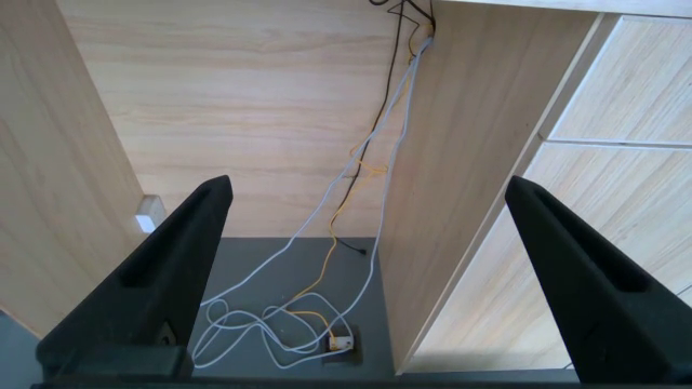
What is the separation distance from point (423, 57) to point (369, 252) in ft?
2.067

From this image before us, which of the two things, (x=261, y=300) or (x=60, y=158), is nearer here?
(x=60, y=158)

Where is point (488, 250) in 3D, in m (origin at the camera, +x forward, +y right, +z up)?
(0.514, 0.196, -0.063)

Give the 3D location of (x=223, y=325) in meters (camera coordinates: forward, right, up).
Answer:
(1.016, -0.350, -0.336)

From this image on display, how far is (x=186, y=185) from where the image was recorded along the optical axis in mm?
1023

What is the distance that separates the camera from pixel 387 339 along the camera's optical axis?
1.020 m

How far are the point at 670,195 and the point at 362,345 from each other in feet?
2.548

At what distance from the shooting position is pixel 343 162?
98.5 centimetres

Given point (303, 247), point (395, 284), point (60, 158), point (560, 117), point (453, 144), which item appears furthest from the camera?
point (303, 247)

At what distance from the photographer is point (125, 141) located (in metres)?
0.902

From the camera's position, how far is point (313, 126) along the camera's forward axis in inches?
35.37

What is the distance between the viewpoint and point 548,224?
0.100 m

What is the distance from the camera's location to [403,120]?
891mm

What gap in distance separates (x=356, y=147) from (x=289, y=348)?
0.567m

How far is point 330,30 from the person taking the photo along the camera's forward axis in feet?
2.410

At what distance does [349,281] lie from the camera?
111.5 centimetres

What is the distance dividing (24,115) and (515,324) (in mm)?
951

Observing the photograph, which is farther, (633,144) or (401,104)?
(401,104)

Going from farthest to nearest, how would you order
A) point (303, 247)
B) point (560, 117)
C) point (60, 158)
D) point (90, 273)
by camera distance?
point (303, 247) > point (90, 273) > point (60, 158) > point (560, 117)

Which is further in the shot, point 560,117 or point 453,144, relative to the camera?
point 453,144

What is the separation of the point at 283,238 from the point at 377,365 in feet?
1.593

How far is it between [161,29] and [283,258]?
0.695m

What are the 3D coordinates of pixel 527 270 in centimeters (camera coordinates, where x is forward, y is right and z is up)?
(55.8, 27.1, -10.0)
